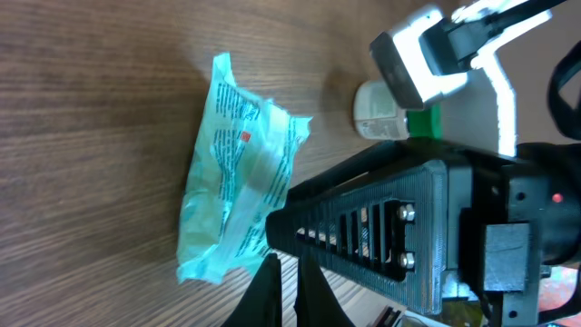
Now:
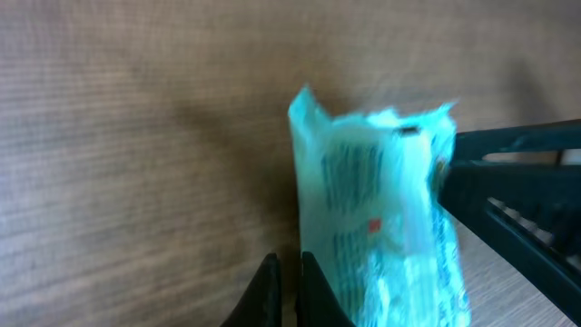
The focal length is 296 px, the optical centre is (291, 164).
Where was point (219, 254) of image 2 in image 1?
[60, 79]
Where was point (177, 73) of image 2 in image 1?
out of view
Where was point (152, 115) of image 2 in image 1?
out of view
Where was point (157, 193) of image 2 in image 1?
out of view
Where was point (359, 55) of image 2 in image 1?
out of view
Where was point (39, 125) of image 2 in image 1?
out of view
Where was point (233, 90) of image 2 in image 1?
out of view
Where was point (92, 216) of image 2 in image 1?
out of view
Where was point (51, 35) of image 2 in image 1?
out of view
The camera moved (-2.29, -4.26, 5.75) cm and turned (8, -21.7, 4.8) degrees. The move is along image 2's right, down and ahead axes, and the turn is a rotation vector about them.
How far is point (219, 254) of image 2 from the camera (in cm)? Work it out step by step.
Same point in image 1: (60, 79)
Lens distortion: small
Corrected for the turn = (60, 79) rotated by (-8, 21.7, -4.8) degrees = (204, 145)
Shift in y = 145 - 254 = -109 px
Pixels from centre = 145 - 164 = -19 px
Depth = (focal length * move down - pixels from centre * move ahead) / shift = (296 * (-4.26) - (-19) * 5.75) / (-109) = (-1260.96 - (-109.25)) / (-109) = -1151.71 / (-109) = 10.6 cm
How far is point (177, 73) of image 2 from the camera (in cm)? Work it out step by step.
Same point in image 1: out of view, so can't triangulate
Depth by eye ~ 10.3 cm
